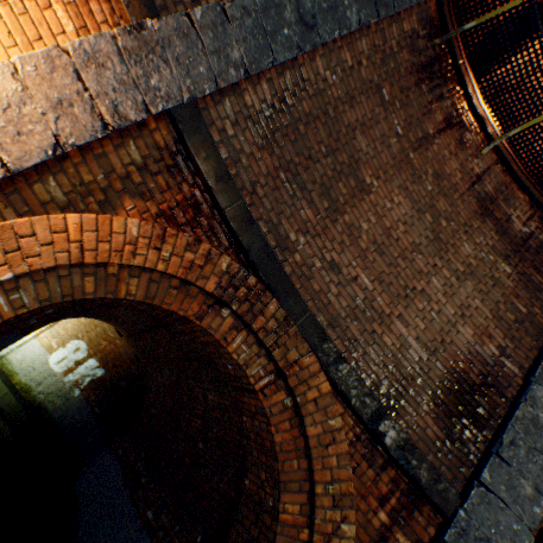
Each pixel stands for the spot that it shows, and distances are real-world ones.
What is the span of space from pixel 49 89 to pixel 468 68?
20.5 feet

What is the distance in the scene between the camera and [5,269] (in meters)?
2.64

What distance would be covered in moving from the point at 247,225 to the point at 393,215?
2274 millimetres

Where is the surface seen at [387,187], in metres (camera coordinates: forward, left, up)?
(5.13, -1.55, 1.14)

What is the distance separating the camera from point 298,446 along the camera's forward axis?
382 centimetres

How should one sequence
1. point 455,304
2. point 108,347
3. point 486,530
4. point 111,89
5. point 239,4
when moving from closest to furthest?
point 111,89 < point 239,4 < point 486,530 < point 455,304 < point 108,347

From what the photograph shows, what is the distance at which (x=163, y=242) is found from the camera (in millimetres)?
3309

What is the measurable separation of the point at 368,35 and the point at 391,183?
1960mm

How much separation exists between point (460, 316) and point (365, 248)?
1.62 metres

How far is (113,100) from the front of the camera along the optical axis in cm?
293

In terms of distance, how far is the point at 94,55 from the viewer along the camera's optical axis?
279cm

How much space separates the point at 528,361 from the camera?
5156 millimetres

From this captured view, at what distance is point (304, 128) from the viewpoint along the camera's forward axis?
4408 millimetres

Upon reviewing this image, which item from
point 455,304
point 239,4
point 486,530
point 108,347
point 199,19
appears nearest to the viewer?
point 199,19

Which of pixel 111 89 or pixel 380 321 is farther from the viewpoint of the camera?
pixel 380 321

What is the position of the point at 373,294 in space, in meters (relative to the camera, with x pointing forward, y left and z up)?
(4.68, -1.23, -0.27)

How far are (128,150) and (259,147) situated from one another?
4.62 ft

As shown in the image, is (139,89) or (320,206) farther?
(320,206)

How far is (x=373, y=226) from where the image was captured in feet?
16.1

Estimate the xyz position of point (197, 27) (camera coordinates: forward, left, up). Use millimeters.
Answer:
(3282, 654, 2160)

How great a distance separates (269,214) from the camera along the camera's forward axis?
4.11 m

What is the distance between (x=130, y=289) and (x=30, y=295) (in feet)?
2.48

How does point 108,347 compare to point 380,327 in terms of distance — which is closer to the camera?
point 380,327
